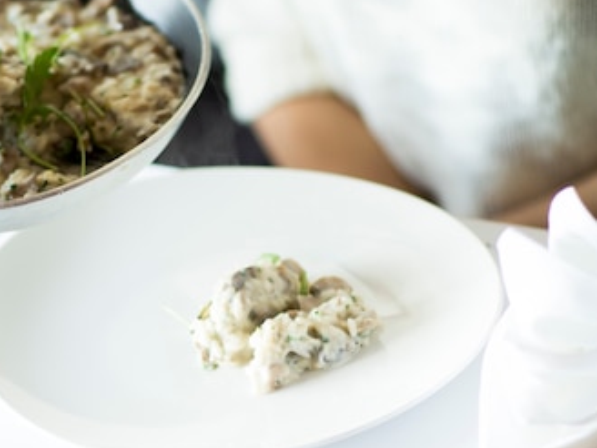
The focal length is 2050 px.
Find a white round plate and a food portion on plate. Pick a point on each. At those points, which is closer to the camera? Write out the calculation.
White round plate: at (168, 264), depth ≈ 115.1 cm
Food portion on plate: at (283, 323), depth ≈ 104.0 cm
Comparison: 104.0 < 115.1
Closer to the camera: food portion on plate
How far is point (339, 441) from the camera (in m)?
1.028
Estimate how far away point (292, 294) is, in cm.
107.5
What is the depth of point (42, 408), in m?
1.040
